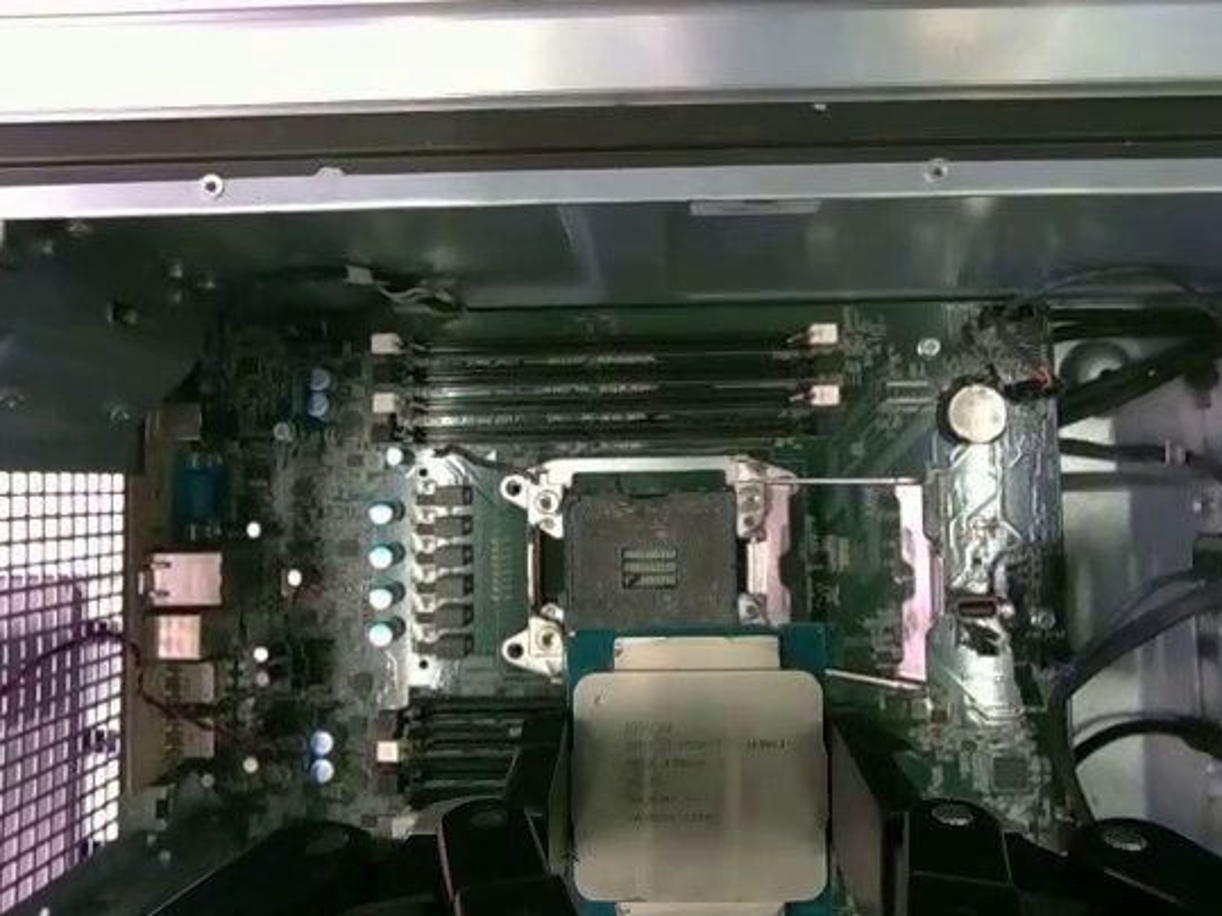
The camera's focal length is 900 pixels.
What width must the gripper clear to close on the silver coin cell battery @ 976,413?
2.2cm

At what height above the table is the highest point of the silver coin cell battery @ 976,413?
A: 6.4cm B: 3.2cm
B

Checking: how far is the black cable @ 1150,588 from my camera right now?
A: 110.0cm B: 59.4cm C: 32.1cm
C

